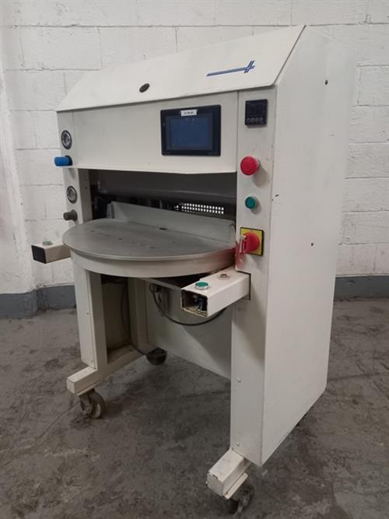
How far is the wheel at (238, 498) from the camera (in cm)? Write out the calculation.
Edge pixels: (253, 487), (228, 513)
Physical size ≈ 10.8 cm
Size in the image = √((253 - 228)² + (513 - 487)²) = 36 px
Focal length ≈ 370 px
Depth = focal length × physical size / size in the image = 370 × 10.8 / 36 = 111.0 cm
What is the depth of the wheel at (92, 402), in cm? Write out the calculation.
Edge pixels: (92, 388), (92, 419)
Physical size ≈ 12.4 cm
Size in the image = 419 - 388 = 31 px
Depth = focal length × physical size / size in the image = 370 × 12.4 / 31 = 148.0 cm
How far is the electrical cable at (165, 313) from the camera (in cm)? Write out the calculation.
Edge pixels: (149, 286), (223, 312)
Physical size ≈ 29.1 cm
Size in the image = √((223 - 149)² + (312 - 286)²) = 78 px
Depth = focal length × physical size / size in the image = 370 × 29.1 / 78 = 138.0 cm
